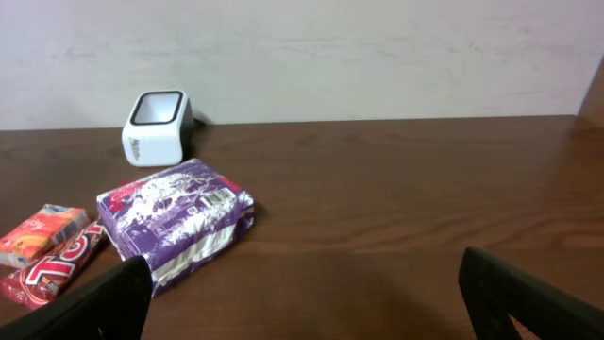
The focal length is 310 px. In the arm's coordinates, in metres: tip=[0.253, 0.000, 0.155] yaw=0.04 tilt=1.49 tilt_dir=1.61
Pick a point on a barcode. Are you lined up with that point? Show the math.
Barcode: at (221, 195)
Spot straight below the gripper: below the image
Error right in the image ≈ -0.083 m
Error up in the image ≈ 0.192 m
Image right, in the arm's axes = (cos(yaw), sin(yaw)) = (cos(0.04), sin(0.04)) = (0.999, 0.040)
Image up, in the arm's axes = (-sin(yaw), cos(yaw)) = (-0.040, 0.999)
Move = error right * image right + error up * image up = -0.083 * (0.999, 0.040) + 0.192 * (-0.040, 0.999) = (-0.091, 0.188) m
Target = tip + move = (0.253, 0.000) + (-0.091, 0.188) = (0.162, 0.188) m
Distance to move = sqrt((-0.091)^2 + 0.188^2) = 0.209 m
Lined up (within 0.02 m)? 0.209 >= 0.02, so no
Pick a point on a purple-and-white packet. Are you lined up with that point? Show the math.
Purple-and-white packet: at (176, 215)
Spot straight below the gripper: below the image
Error right in the image ≈ -0.117 m
Error up in the image ≈ 0.158 m
Image right, in the arm's axes = (cos(yaw), sin(yaw)) = (cos(0.04), sin(0.04)) = (0.999, 0.040)
Image up, in the arm's axes = (-sin(yaw), cos(yaw)) = (-0.040, 0.999)
Move = error right * image right + error up * image up = -0.117 * (0.999, 0.040) + 0.158 * (-0.040, 0.999) = (-0.123, 0.153) m
Target = tip + move = (0.253, 0.000) + (-0.123, 0.153) = (0.130, 0.153) m
Distance to move = sqrt((-0.123)^2 + 0.153^2) = 0.196 m
Lined up (within 0.02 m)? 0.196 >= 0.02, so no
